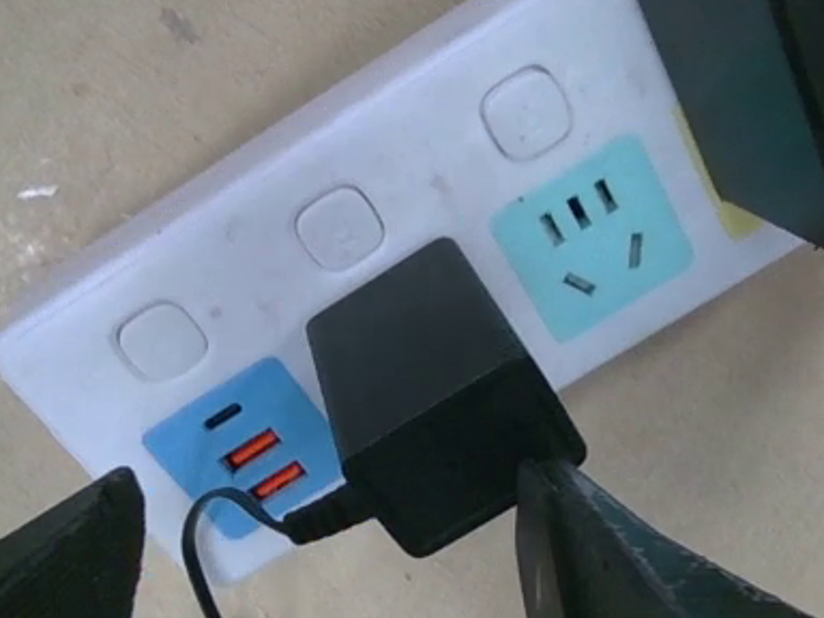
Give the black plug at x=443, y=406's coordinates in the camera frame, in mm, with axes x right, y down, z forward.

(8, 13, 142)

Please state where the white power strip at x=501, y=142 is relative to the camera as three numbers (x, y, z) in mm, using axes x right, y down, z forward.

(21, -35, 178)

